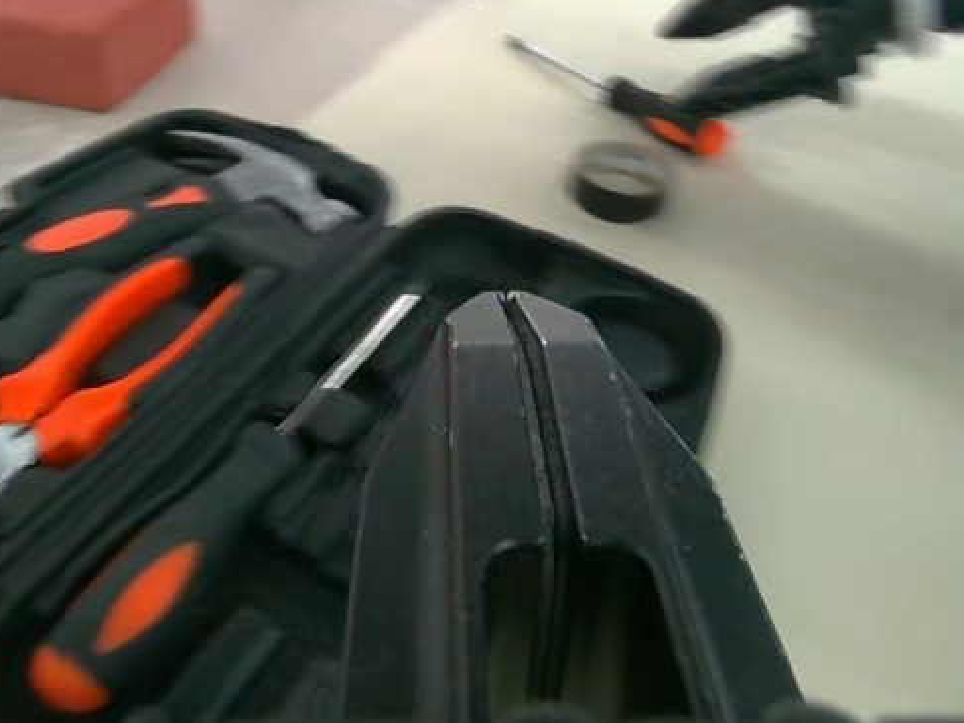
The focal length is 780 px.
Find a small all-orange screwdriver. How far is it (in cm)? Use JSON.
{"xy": [704, 138], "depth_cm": 43.0}
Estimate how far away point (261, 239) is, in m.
0.310
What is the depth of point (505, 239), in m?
0.330
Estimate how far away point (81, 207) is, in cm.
31.9
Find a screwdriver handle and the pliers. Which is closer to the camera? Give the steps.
Screwdriver handle: pixel (135, 623), depth ≈ 19.5 cm
Pliers: pixel (46, 420), depth ≈ 23.6 cm
Depths: 19.5 < 23.6
Answer: screwdriver handle
